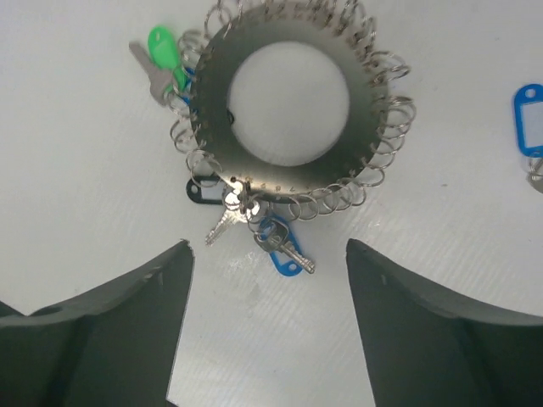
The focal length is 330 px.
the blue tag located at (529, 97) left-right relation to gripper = right
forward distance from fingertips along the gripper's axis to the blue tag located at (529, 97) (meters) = 0.113
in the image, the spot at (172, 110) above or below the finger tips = above
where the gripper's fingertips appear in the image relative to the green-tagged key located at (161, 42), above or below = below
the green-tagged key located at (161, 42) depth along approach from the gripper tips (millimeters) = 156
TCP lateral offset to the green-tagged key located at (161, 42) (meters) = left: 0.077
